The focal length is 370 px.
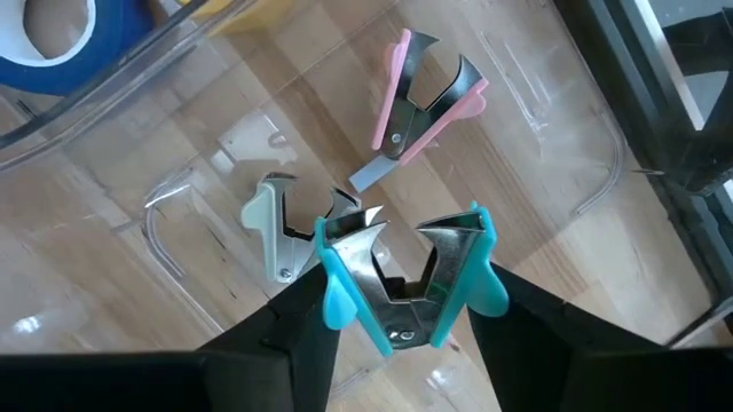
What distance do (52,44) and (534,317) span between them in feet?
0.69

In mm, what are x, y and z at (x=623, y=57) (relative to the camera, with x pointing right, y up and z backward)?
(125, 74, -183)

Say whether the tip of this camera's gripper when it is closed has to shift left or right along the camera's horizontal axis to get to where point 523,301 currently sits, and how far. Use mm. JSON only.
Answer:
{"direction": "right", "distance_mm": 20}

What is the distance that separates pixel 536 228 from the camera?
0.683 feet

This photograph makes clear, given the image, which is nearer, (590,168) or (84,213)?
(84,213)

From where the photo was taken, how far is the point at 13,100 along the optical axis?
0.16 meters

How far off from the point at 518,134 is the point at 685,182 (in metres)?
0.09

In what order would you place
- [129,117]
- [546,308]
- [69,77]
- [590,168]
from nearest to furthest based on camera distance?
[546,308] → [69,77] → [129,117] → [590,168]

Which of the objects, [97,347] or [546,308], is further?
[97,347]

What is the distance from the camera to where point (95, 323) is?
0.617 ft

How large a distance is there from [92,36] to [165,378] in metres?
0.16

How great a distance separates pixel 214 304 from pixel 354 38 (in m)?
0.15

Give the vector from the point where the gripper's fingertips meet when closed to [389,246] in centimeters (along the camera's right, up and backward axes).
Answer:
(-0.1, -0.3, -9.0)

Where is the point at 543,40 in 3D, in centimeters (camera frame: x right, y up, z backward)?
(8.8, 8.5, -18.9)

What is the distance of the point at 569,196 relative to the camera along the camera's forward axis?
0.21 metres

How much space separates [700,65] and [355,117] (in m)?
0.18

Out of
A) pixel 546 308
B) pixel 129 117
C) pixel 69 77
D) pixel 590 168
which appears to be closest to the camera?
pixel 546 308

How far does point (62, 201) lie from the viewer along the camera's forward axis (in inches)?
6.89

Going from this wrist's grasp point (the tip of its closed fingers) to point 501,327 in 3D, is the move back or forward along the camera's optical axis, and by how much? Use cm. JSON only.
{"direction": "back", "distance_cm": 2.8}

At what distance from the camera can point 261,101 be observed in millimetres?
178

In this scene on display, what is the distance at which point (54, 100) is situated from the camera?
166mm

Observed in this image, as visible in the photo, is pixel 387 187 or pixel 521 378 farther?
pixel 387 187

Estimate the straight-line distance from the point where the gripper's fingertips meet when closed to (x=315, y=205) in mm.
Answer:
92

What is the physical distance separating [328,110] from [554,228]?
142 millimetres

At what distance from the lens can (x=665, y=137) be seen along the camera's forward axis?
0.622 ft

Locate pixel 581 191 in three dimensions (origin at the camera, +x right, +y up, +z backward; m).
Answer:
(0.117, 0.008, -0.207)

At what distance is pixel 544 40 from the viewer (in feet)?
0.62
